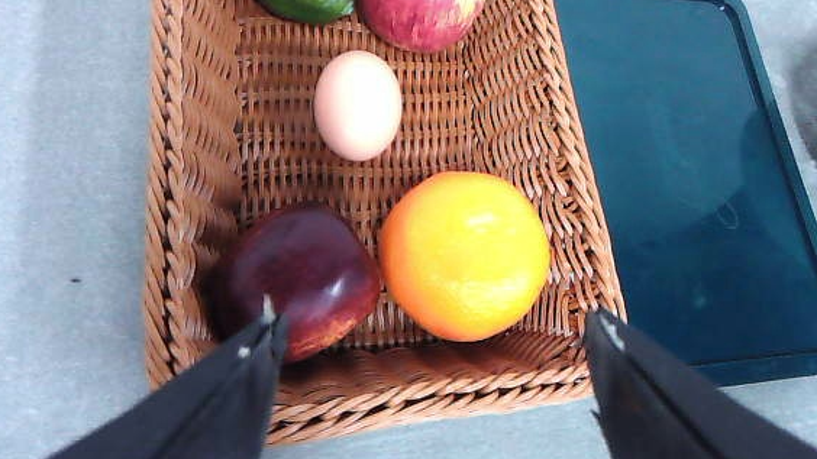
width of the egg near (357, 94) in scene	4.3 cm
